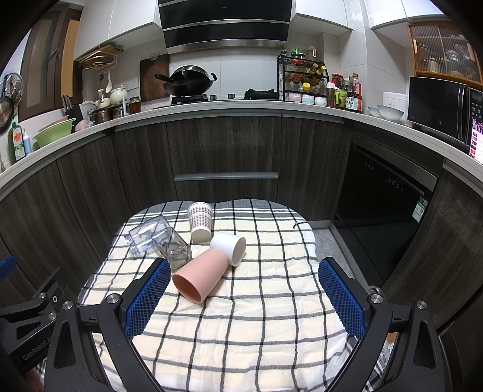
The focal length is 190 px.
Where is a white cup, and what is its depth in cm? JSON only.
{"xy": [228, 247], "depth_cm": 37.9}
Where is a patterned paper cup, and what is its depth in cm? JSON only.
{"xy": [200, 221], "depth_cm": 46.7}
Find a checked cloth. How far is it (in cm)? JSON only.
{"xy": [241, 316], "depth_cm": 30.1}
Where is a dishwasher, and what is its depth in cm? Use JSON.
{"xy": [383, 211], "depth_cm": 63.9}
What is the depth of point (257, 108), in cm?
80.3
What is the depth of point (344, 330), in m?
0.251
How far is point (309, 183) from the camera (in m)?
1.046
